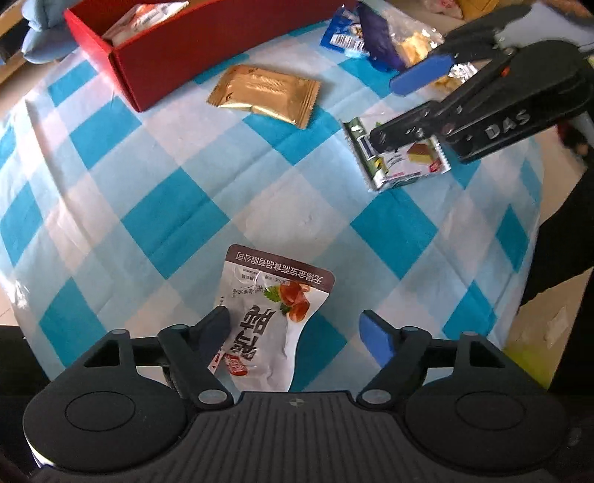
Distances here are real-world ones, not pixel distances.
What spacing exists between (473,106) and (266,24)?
19.9 cm

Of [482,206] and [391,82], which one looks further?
[482,206]

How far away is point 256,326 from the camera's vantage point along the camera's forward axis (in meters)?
0.138

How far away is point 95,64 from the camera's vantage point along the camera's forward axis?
0.576 ft

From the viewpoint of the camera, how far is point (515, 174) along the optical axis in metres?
0.236

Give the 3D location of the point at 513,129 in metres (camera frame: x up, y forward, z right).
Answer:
(0.049, 0.078, 0.086)

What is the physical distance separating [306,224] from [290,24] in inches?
8.10

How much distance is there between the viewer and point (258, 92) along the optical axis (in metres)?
0.179

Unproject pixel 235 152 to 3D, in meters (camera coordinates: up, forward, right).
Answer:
(0.067, 0.177, -0.042)

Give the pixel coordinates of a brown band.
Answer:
(280, 268)

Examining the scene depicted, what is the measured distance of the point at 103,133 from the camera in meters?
0.164

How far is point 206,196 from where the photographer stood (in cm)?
16.8

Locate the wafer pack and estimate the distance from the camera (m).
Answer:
(401, 159), 0.182 m

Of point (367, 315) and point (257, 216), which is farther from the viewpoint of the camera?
point (257, 216)

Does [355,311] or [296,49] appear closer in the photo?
[355,311]

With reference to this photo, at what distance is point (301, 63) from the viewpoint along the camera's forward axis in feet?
0.674

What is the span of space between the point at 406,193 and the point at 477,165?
0.343 feet

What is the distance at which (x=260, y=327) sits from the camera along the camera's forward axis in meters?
0.138
